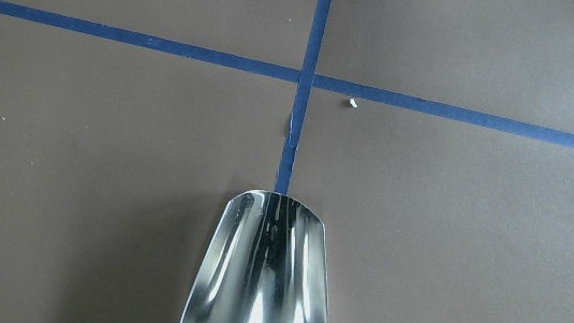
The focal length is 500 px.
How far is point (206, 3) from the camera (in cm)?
38.3
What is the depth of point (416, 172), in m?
0.369
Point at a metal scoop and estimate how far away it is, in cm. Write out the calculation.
Position in the image: (258, 296)
Endpoints: (194, 280), (326, 280)
Size in pixels = 326 − 194 = 132 px
Real size ≈ 9.2 cm
Distance = focal length × real size / size in pixels = 500 × 9.2 / 132 = 34.8 cm
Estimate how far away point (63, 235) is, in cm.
36.3
